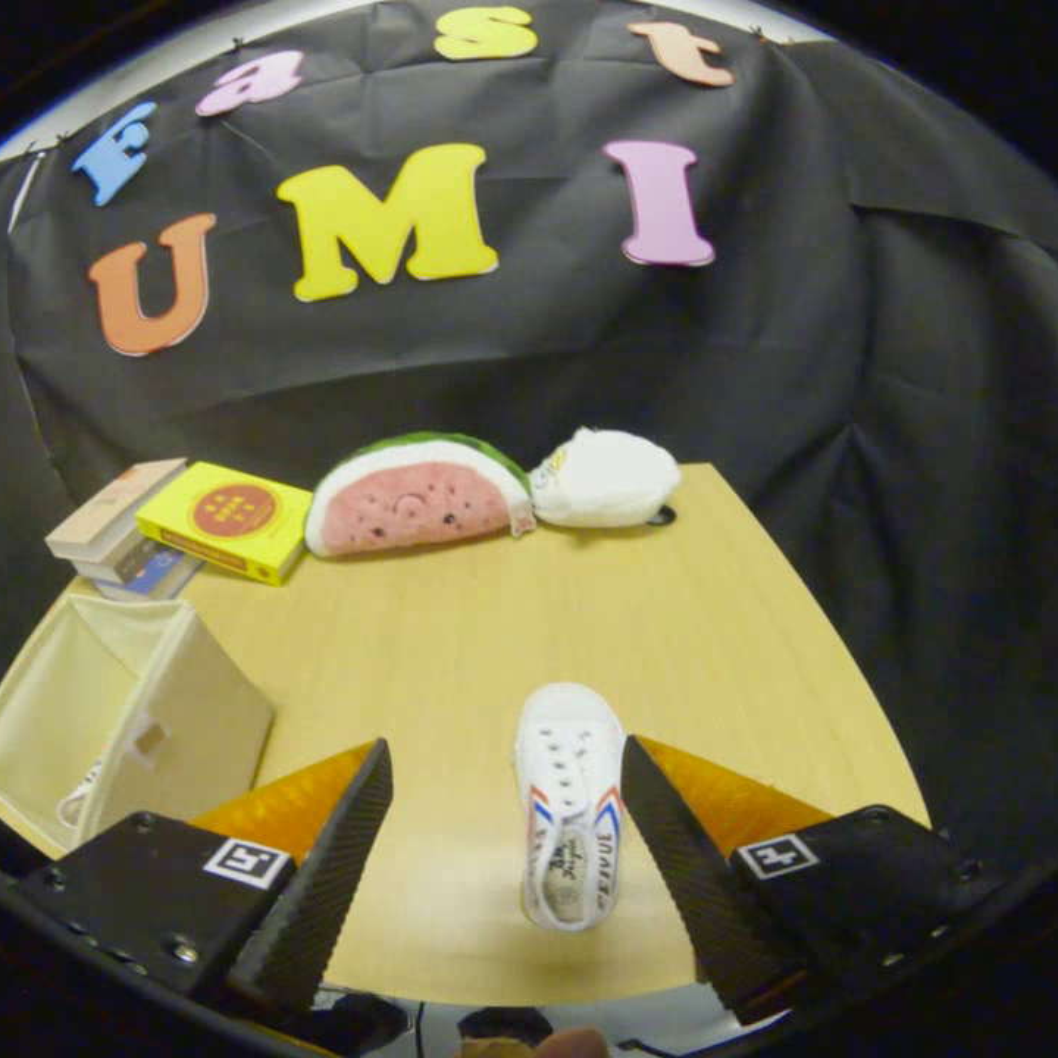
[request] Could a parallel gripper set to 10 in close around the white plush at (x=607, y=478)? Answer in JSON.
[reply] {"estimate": true}
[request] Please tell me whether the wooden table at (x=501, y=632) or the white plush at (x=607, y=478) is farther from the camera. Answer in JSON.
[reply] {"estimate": "white plush"}
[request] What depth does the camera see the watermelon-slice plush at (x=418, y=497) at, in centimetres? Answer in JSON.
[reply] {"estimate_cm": 56.4}
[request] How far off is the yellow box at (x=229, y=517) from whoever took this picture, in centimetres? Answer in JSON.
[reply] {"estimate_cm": 57.9}
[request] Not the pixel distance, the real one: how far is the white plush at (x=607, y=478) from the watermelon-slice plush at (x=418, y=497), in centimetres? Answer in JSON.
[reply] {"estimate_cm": 22.8}
